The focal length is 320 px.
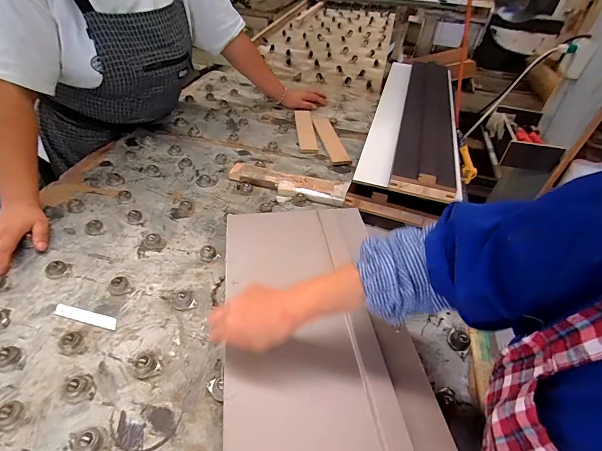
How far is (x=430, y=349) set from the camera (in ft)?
1.576

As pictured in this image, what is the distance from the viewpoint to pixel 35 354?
17.48 inches

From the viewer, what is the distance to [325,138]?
0.916 m

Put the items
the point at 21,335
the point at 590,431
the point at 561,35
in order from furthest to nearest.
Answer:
the point at 561,35 → the point at 21,335 → the point at 590,431

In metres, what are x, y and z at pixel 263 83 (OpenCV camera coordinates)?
(-0.120, -0.459, 1.035)

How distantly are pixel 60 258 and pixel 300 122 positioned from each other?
68.7 centimetres

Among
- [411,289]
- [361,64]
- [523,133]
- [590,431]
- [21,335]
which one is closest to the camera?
[590,431]

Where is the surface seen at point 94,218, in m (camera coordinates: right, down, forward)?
(-0.412, -0.015, 0.640)

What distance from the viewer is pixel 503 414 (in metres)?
0.241

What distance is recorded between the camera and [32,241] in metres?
0.570

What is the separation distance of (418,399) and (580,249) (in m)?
0.267

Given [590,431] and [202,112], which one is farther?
[202,112]

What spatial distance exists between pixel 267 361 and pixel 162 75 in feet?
2.345

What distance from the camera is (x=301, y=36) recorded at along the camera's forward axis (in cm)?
171.2

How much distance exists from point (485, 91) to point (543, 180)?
4.771 feet

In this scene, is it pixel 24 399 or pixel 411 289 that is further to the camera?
pixel 24 399

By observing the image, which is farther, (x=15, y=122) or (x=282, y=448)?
(x=15, y=122)

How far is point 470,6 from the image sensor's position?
2.208m

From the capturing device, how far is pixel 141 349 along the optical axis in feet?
1.502

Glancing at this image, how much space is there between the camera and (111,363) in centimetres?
44.1

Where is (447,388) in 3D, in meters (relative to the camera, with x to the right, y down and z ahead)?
(0.202, 0.226, 0.443)

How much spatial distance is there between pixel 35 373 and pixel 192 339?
0.659 feet

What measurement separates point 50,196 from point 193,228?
337 mm
